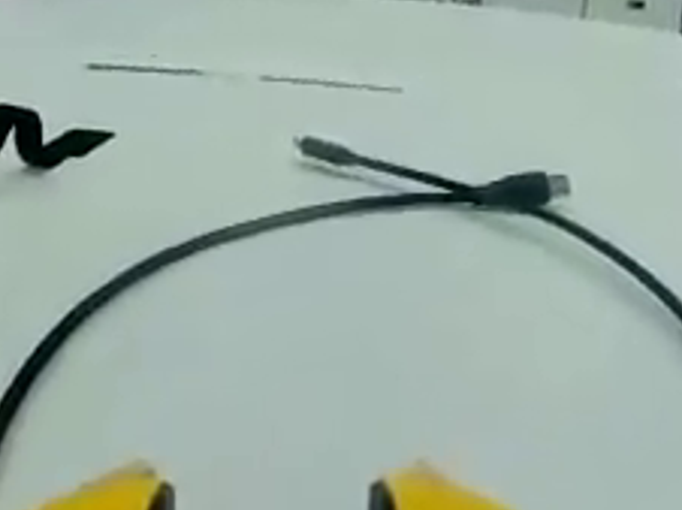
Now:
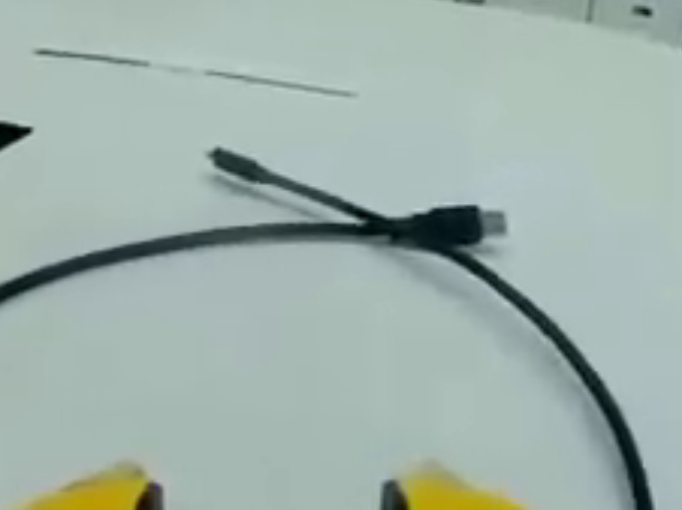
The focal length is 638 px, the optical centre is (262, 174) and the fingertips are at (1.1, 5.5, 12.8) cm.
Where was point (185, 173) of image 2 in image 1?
[274, 161]
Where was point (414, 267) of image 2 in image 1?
[501, 228]
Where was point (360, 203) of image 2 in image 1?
[442, 175]
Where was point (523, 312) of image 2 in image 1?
[613, 259]
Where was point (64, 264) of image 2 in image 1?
[183, 245]
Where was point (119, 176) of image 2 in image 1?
[210, 169]
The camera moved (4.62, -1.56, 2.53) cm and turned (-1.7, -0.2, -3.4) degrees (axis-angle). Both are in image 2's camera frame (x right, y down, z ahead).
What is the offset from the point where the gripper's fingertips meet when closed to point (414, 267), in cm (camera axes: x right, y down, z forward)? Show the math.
Same point in image 1: (501, 228)
Lens distortion: too large to triangulate
Depth by eye ≈ 25.3 cm
Right of the camera ≈ 6.2 cm
Down from the camera ≈ 3.8 cm
Offset = (right, down, depth) − fingertips = (6.2, 3.8, 25.3) − (1.1, 5.5, 12.8) = (5.1, -1.7, 12.5) cm
Would the fingertips close on that exact spot? no
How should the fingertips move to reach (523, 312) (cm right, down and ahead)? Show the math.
Same point in image 1: (613, 259)
Lens distortion: too large to triangulate
Depth by eye ≈ 21.2 cm
Right of the camera ≈ 9.4 cm
Down from the camera ≈ 5.0 cm
Offset = (right, down, depth) − fingertips = (9.4, 5.0, 21.2) − (1.1, 5.5, 12.8) = (8.3, -0.5, 8.4) cm
Would the fingertips close on that exact spot? no
